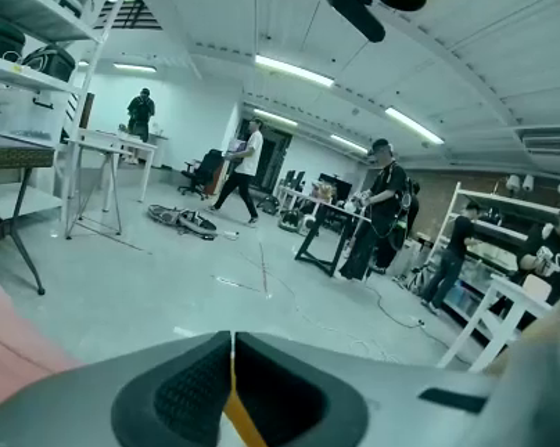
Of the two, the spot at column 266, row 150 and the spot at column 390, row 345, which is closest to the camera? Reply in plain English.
Of the spot at column 266, row 150 and the spot at column 390, row 345, the lower depth value goes to the spot at column 390, row 345.
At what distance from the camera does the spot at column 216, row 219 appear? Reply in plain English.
The estimated depth of the spot at column 216, row 219 from the camera is 3.0 metres.
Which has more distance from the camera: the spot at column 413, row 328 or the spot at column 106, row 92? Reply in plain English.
Between the spot at column 106, row 92 and the spot at column 413, row 328, the more distant from the lens is the spot at column 106, row 92.
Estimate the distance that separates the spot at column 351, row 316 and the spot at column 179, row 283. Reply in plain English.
As the crow flies, the spot at column 351, row 316 to the spot at column 179, row 283 is 1.4 metres.
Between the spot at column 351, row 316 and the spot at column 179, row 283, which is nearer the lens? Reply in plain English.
For the spot at column 179, row 283 versus the spot at column 351, row 316, closer to the camera is the spot at column 179, row 283.
